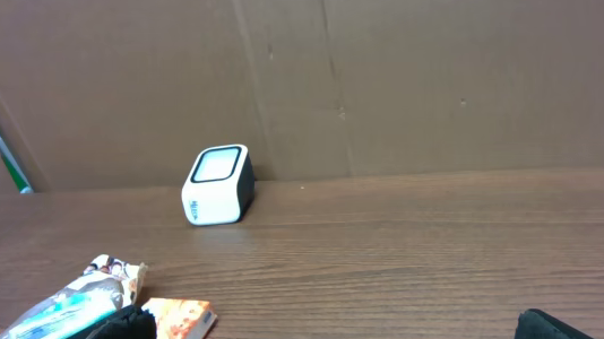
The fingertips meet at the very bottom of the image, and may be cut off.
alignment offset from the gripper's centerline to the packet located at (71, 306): Left: 25 centimetres; down: 16 centimetres
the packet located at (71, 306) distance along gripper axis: 19 centimetres
